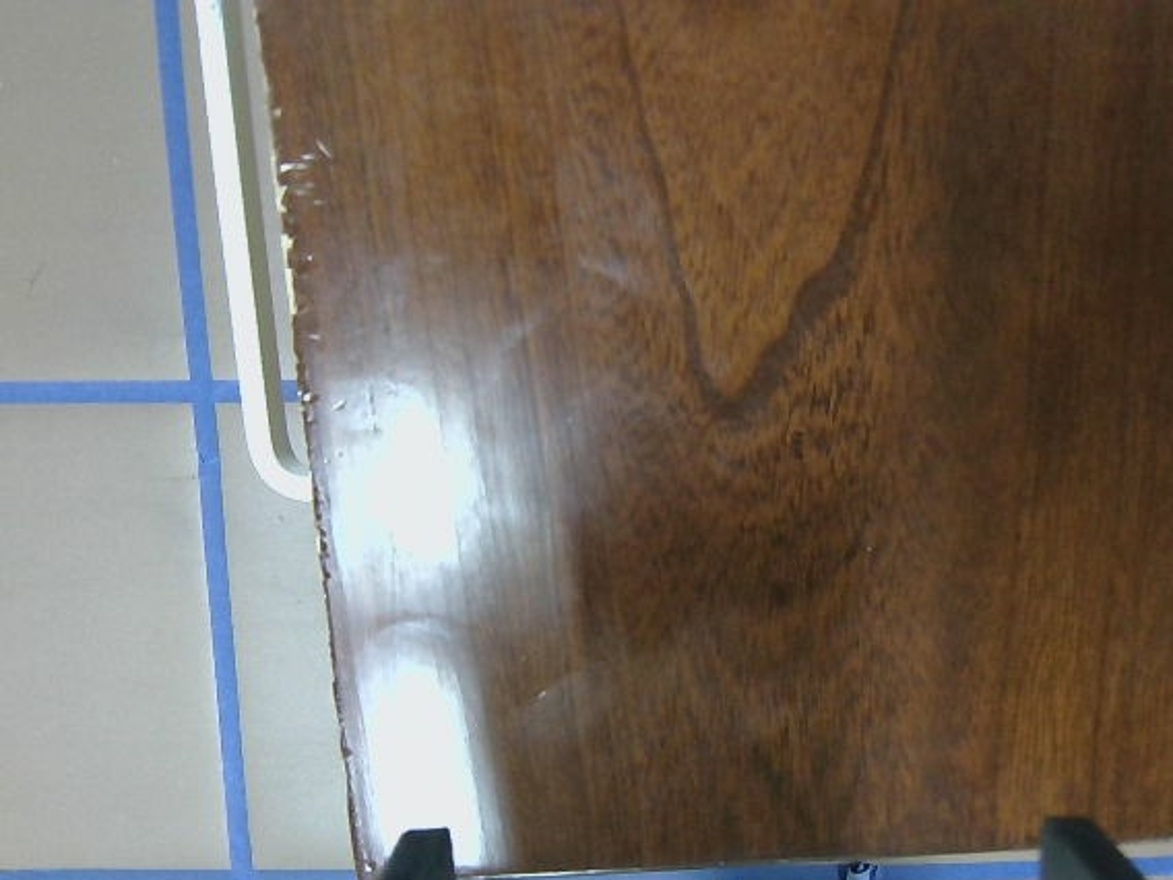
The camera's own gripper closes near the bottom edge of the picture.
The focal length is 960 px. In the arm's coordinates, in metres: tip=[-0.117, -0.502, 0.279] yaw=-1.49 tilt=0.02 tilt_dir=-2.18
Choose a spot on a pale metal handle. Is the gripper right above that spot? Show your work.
Pale metal handle: at (228, 102)
Spot straight below the gripper: (715, 697)
Gap right in the picture: about -0.128 m
Gap up in the picture: about 0.155 m
Picture right, in the arm's axes = (cos(yaw), sin(yaw)) = (cos(-1.49), sin(-1.49)) = (0.081, -0.997)
Picture up, in the arm's axes = (-sin(yaw), cos(yaw)) = (0.997, 0.081)
Move = gap right * picture right + gap up * picture up = -0.128 * (0.081, -0.997) + 0.155 * (0.997, 0.081) = (0.144, 0.140) m
Goal = tip + move = (-0.117, -0.502) + (0.144, 0.140) = (0.027, -0.362) m
Length of the move = sqrt(0.144^2 + 0.140^2) = 0.201 m
Lined up (within 0.02 m)? 0.201 >= 0.02, so no
